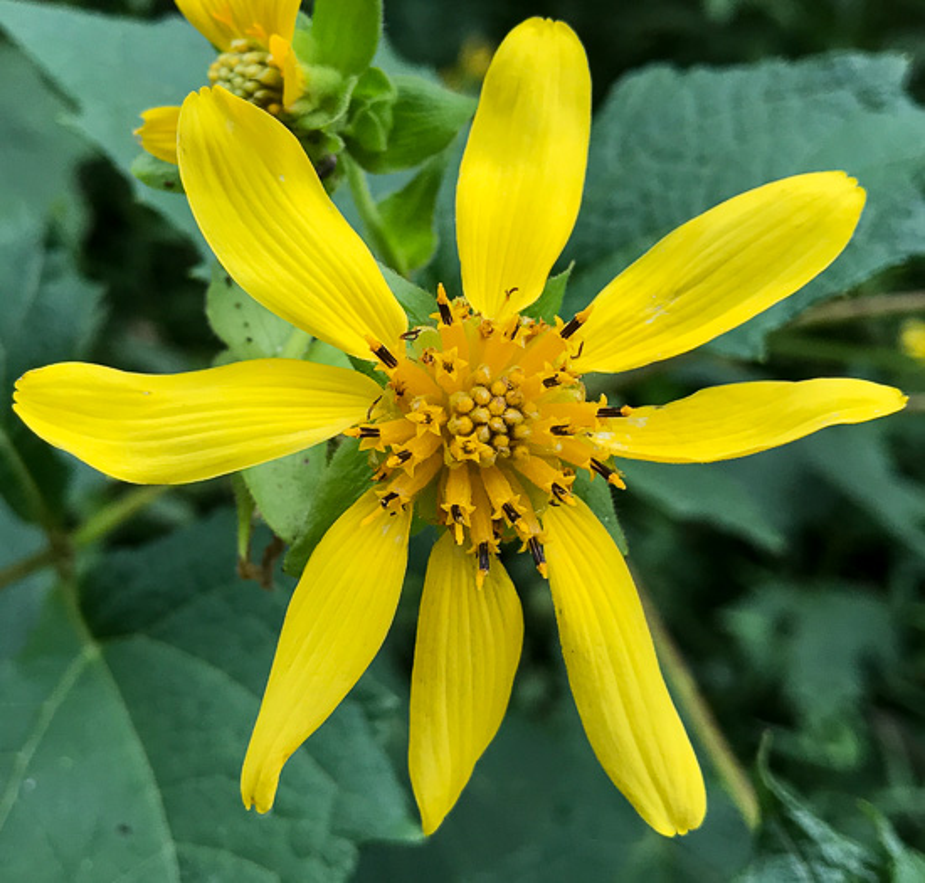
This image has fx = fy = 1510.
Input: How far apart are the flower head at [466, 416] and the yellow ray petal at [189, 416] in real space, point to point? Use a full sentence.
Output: Between the flower head at [466, 416] and the yellow ray petal at [189, 416], the distance is 0.017 m.
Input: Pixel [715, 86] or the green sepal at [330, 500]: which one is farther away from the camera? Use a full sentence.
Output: Between the green sepal at [330, 500] and pixel [715, 86], the one that lies farther from the camera is pixel [715, 86].
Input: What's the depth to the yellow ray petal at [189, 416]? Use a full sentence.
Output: The camera depth at the yellow ray petal at [189, 416] is 0.087 m.
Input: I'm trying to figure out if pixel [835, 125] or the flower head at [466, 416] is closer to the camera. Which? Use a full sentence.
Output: Weighing pixel [835, 125] against the flower head at [466, 416] for camera distance, the nearer is the flower head at [466, 416].
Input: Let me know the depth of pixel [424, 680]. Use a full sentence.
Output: The photo places pixel [424, 680] at a depth of 0.092 m.
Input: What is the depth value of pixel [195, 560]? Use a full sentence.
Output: From the lens, pixel [195, 560] is about 0.118 m away.
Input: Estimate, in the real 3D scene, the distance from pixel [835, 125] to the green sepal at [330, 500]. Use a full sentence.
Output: The vector from pixel [835, 125] to the green sepal at [330, 500] has a length of 0.052 m.
